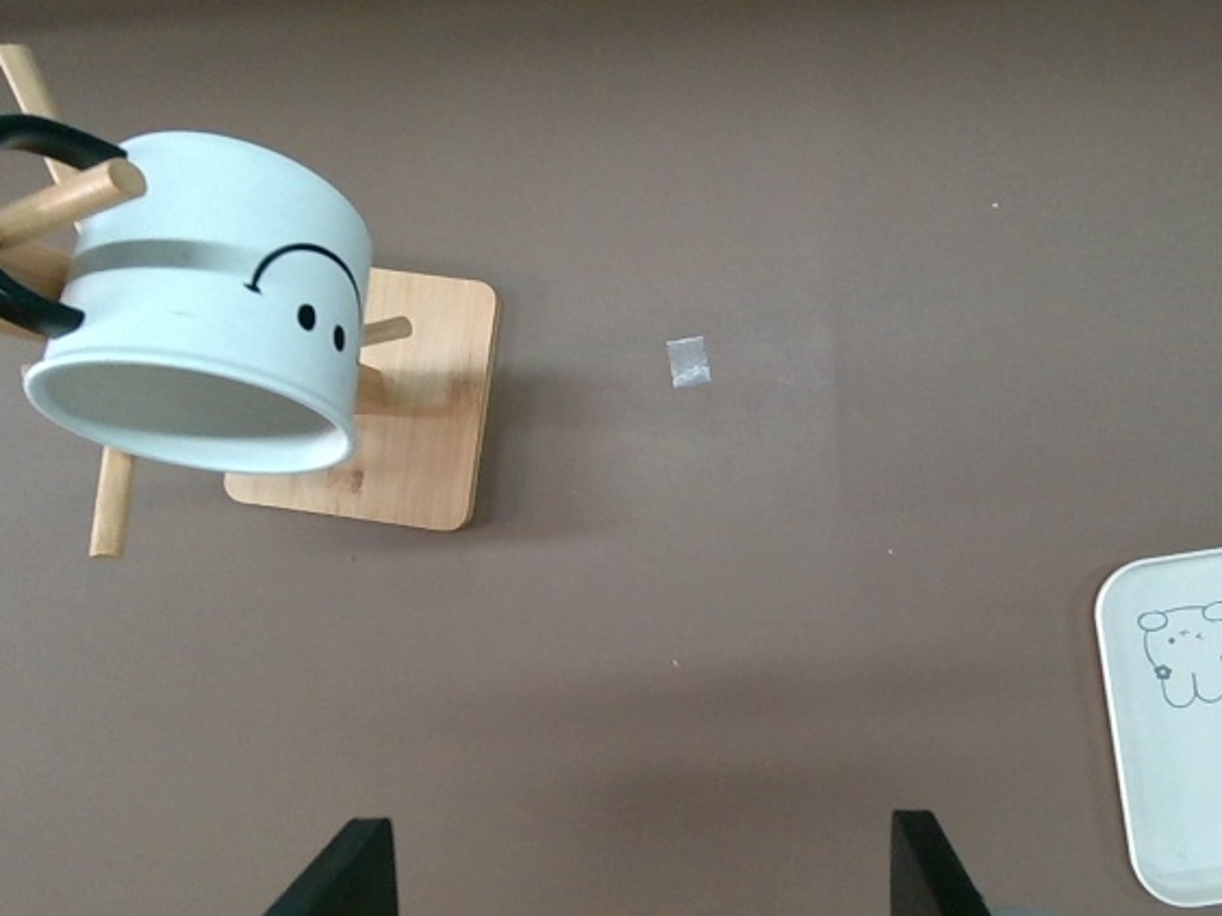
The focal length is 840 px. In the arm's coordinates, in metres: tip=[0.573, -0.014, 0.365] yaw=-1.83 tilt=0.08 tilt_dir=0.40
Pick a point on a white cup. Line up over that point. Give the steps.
White cup: at (205, 326)
Where the gripper would land: (714, 597)
Error right in the image ≈ -0.141 m
Error up in the image ≈ 0.120 m
Image right, in the arm's axes = (cos(yaw), sin(yaw)) = (cos(-1.83), sin(-1.83)) = (-0.256, -0.967)
Image up, in the arm's axes = (-sin(yaw), cos(yaw)) = (0.967, -0.256)
Move = error right × image right + error up × image up = -0.141 × (-0.256, -0.967) + 0.120 × (0.967, -0.256) = (0.152, 0.106) m
Goal = tip + move = (0.573, -0.014) + (0.152, 0.106) = (0.725, 0.092) m
Length of the move = √(0.152² + 0.106²) = 0.185 m
Lined up to begin with (within 0.02 m)? 0.185 ≥ 0.02, so no
